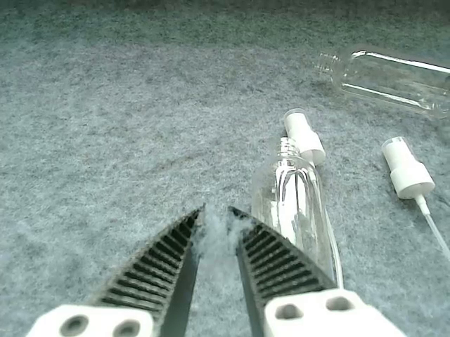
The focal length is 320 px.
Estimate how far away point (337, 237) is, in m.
0.21
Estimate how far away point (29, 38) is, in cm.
30.4
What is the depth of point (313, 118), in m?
0.28
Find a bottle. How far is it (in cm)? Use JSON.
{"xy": [368, 71], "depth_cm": 33.1}
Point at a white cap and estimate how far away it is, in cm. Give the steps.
Location: (299, 130)
Opposite edges: (295, 142), (314, 131)
Size in the image = sqrt((314 - 295)**2 + (142 - 131)**2) = 22 px
Physical size ~ 1.8 cm
Depth = focal length * physical size / size in the image = 320 * 1.8 / 22 = 26.2 cm
